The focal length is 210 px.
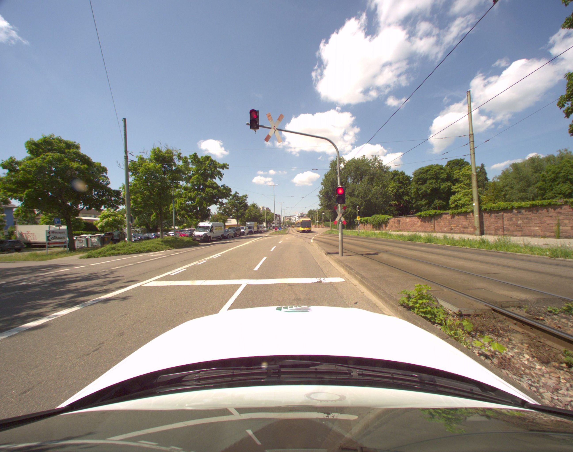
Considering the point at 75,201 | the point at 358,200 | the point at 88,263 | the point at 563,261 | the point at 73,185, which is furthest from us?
the point at 358,200

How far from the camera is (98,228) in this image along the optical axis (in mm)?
43481

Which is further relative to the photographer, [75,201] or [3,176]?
[75,201]

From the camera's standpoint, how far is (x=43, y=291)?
18.8 ft

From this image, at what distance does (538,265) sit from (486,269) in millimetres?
1722

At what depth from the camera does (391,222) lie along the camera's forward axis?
102 feet

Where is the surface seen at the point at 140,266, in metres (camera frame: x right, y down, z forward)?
(-6.47, 1.78, 9.25)

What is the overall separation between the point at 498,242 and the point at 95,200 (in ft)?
102

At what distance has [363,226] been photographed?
141 feet

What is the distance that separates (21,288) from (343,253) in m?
11.0

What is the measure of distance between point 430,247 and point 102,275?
14.6 meters

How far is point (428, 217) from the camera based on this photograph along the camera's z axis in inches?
891

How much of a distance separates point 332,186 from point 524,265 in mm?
45533

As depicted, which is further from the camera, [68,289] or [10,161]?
[10,161]

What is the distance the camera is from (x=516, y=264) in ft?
21.4

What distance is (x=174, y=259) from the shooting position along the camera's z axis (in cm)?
1102

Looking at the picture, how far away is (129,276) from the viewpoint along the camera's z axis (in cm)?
709

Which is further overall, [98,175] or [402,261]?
[98,175]

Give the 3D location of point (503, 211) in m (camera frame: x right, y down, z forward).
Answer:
(14.41, -0.91, 14.52)

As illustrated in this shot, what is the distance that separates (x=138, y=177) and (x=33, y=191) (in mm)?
6743

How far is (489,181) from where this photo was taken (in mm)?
69045

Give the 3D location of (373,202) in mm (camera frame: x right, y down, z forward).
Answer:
(17983, -4761, 46750)

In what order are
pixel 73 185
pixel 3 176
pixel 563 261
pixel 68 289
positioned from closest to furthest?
pixel 68 289, pixel 563 261, pixel 3 176, pixel 73 185
